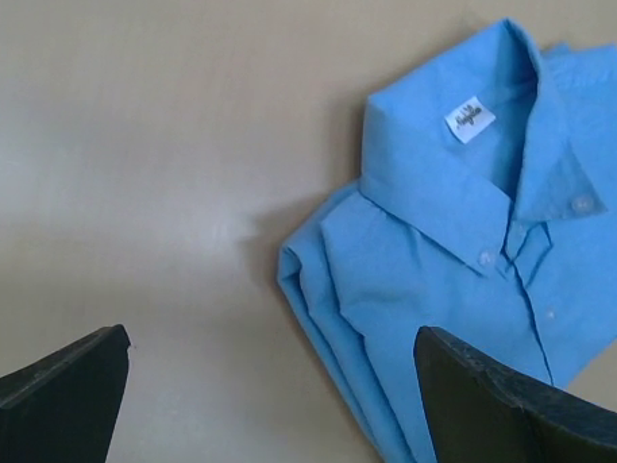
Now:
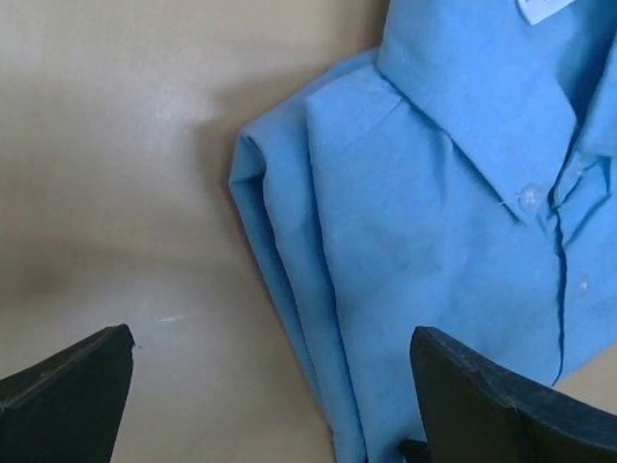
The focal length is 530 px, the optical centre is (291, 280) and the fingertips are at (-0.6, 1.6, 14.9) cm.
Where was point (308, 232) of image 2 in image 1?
[330, 300]
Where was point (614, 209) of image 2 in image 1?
[559, 255]
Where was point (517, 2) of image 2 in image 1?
[451, 130]
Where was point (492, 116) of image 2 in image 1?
[443, 210]
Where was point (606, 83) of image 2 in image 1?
[526, 170]
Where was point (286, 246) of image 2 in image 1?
[316, 312]
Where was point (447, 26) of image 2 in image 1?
[399, 162]
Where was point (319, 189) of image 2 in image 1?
[334, 273]
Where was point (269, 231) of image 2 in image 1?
[305, 305]
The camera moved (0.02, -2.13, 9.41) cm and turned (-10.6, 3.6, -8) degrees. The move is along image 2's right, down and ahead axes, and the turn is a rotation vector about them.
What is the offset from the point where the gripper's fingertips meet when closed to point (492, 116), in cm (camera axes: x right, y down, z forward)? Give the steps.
Match in image 1: (443, 210)
Lens distortion: small
With the camera's turn undone = (443, 210) rotated by (10.6, -3.6, 8) degrees = (428, 129)
Disparity in x = 428 - 492 = -64 px
Pixels from centre = 428 - 291 = 137 px
Depth = (focal length × move right - pixels from centre × move ahead) / disparity = (530 × 0.02 - 137 × 9.41) / (-64) = (10.6 - 1289.17) / (-64) = -1278.57 / (-64) = 20.0 cm
Right of the camera = (x - centre x) × depth / focal length = (492 - 291) × 20.0 / 530 = 7.6 cm
Down from the camera = (y - centre y) × depth / focal length = (116 - 280) × 20.0 / 530 = -6.2 cm
From the fingertips = (right, down, depth) - fingertips = (7.6, -6.2, 20.0) - (-0.6, 1.6, 14.9) = (8.2, -7.8, 5.1) cm
Between the fingers? no
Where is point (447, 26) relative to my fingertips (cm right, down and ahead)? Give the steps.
Match in image 1: (399, 162)
Lens distortion: small
With the camera's turn undone = (399, 162) rotated by (10.6, -3.6, 8) degrees = (393, 71)
Disparity in x = 393 - 447 = -54 px
Pixels from centre = 393 - 291 = 102 px
Depth = (focal length × move right - pixels from centre × move ahead) / disparity = (530 × 0.02 - 102 × 9.41) / (-54) = (10.6 - 959.82) / (-54) = -949.22 / (-54) = 17.6 cm
Right of the camera = (x - centre x) × depth / focal length = (447 - 291) × 17.6 / 530 = 5.2 cm
Down from the camera = (y - centre y) × depth / focal length = (26 - 280) × 17.6 / 530 = -8.4 cm
From the fingertips = (right, down, depth) - fingertips = (5.2, -8.4, 17.6) - (-0.6, 1.6, 14.9) = (5.8, -10.0, 2.7) cm
Between the fingers? no
